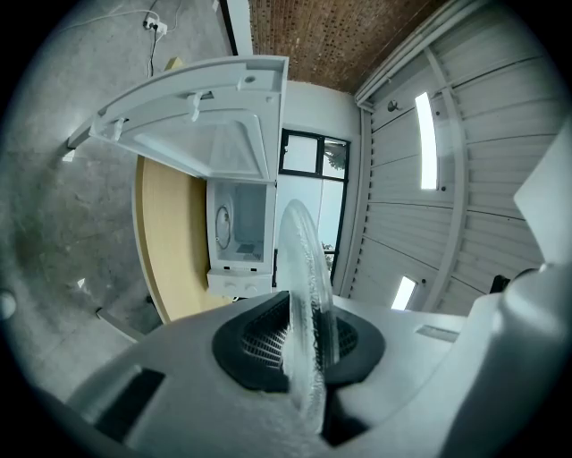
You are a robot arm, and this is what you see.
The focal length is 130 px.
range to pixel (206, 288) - 45.6 cm
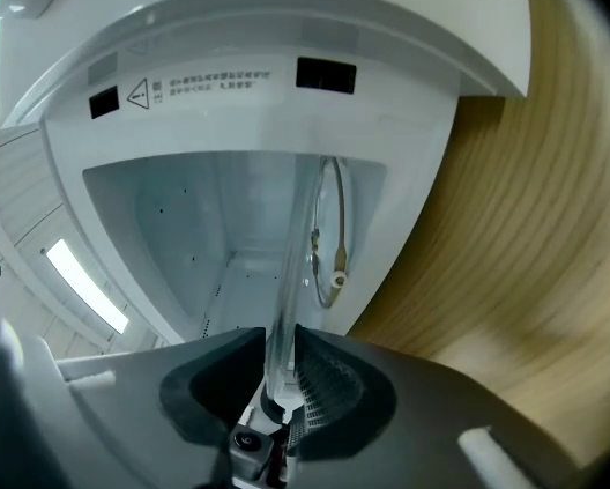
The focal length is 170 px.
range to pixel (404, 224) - 8.0 cm
